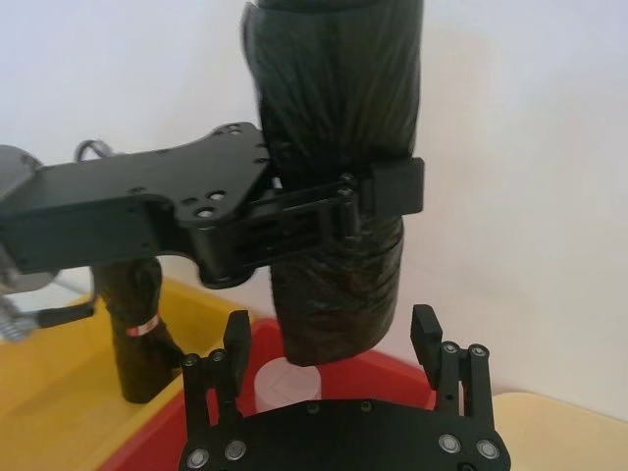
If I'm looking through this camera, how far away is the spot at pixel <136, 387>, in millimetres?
Around 347 millimeters.
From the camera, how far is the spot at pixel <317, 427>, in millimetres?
The camera is 107 millimeters from the spot at pixel <317, 427>.
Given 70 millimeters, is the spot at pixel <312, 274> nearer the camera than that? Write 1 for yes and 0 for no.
0
